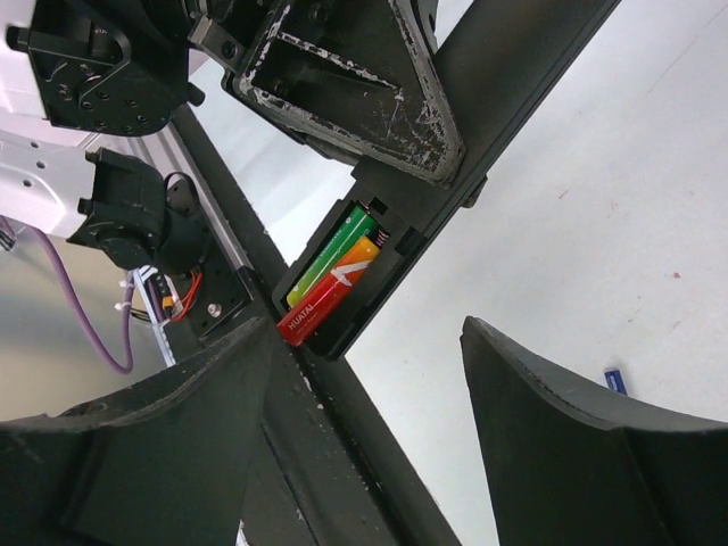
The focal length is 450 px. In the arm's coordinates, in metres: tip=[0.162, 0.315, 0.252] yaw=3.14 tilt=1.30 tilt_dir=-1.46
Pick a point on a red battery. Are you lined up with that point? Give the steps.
Red battery: pixel (302, 321)
Going straight down, the gripper lands at: (365, 326)
Offset right in the image ≈ -0.020 m
Offset up in the image ≈ 0.002 m
Image right, in the arm's axes = (cos(yaw), sin(yaw)) = (cos(3.14), sin(3.14)) = (-1.000, 0.002)
Image up, in the arm's axes = (-sin(yaw), cos(yaw)) = (-0.002, -1.000)
Move = offset right × image right + offset up × image up = -0.020 × (-1.000, 0.002) + 0.002 × (-0.002, -1.000) = (0.020, -0.002) m
Goal = tip + move = (0.162, 0.315) + (0.020, -0.002) = (0.182, 0.313) m
Length of the move = √(0.020² + (-0.002)²) = 0.02010 m
Lined up (within 0.02 m)? 0.02010 ≥ 0.02, so no
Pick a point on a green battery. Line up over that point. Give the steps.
Green battery: pixel (360, 224)
Going straight down, the gripper lands at: (365, 326)
Offset right in the image ≈ 0.002 m
Offset up in the image ≈ 0.033 m
Image right, in the arm's axes = (cos(yaw), sin(yaw)) = (cos(3.14), sin(3.14)) = (-1.000, 0.002)
Image up, in the arm's axes = (-sin(yaw), cos(yaw)) = (-0.002, -1.000)
Move = offset right × image right + offset up × image up = 0.002 × (-1.000, 0.002) + 0.033 × (-0.002, -1.000) = (-0.002, -0.033) m
Goal = tip + move = (0.162, 0.315) + (-0.002, -0.033) = (0.160, 0.282) m
Length of the move = √((-0.002)² + (-0.033)²) = 0.033 m
Lined up before the move (within 0.02 m)? 0.033 ≥ 0.02, so no
